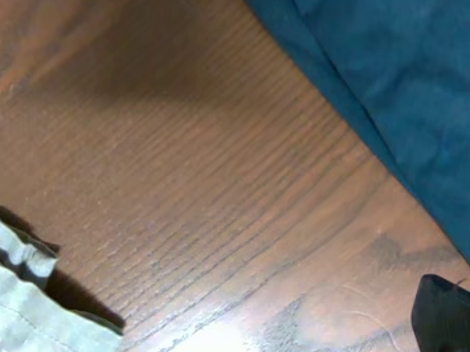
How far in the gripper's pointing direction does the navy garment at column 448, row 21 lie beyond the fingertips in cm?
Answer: Close to 17 cm.
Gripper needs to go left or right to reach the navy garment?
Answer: Should be right.
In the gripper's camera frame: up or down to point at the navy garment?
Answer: Move the hand up.
